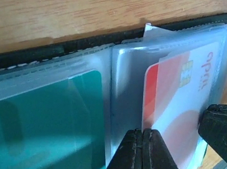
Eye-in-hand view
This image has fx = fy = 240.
For alignment with the red-and-white credit card at (183, 90), what lateral step should the arm take?
Right: 0.7in.

What direction, left or right, puts the gripper in line with the teal credit card at (25, 127)?
Left.

how far in front of the tool tip is the red-and-white credit card at (183, 90), along the approach
Roughly 0.9in.

Robot, how far up or down in your own frame do you need to shift to line up with the teal credit card at (25, 127)?
Up: 1.0in.

